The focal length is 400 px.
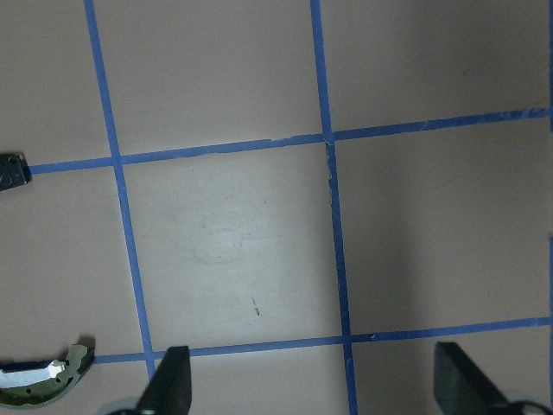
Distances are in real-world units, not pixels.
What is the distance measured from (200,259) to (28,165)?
22.5cm

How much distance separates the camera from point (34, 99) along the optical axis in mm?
446

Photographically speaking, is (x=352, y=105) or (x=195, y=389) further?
(x=195, y=389)

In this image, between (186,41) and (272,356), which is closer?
(186,41)

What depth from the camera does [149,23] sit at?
0.428m

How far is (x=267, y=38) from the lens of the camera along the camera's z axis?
426 millimetres

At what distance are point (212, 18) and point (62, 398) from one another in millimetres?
491

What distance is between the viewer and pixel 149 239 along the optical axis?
0.466 metres

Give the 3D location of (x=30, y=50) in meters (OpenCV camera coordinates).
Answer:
(-0.272, -0.174, 0.437)

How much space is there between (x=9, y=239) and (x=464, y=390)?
51.5 cm

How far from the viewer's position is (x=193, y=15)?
1.394ft

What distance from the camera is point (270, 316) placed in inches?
18.74

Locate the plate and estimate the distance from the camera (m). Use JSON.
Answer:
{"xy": [13, 170], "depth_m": 0.449}

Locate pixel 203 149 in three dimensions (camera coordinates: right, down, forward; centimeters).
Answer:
(-8.4, -6.7, 44.7)

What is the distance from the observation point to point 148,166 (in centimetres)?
45.3

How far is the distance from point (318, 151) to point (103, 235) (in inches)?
10.52

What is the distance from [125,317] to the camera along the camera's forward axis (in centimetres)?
48.3

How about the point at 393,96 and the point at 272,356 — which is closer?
the point at 393,96
